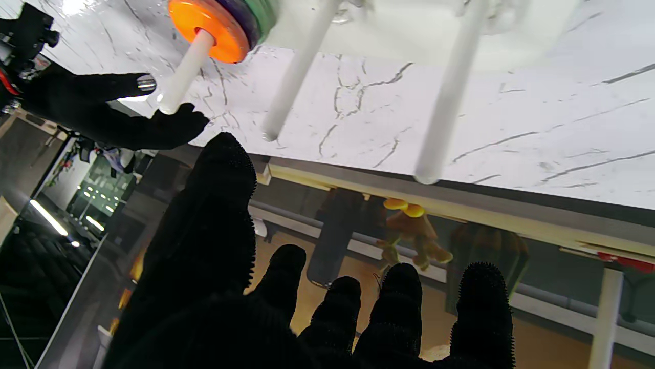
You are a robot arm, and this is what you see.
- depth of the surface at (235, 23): 16 cm.
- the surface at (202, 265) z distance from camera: 7 cm.
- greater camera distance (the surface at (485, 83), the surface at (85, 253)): The surface at (85, 253).
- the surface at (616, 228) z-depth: 44 cm.
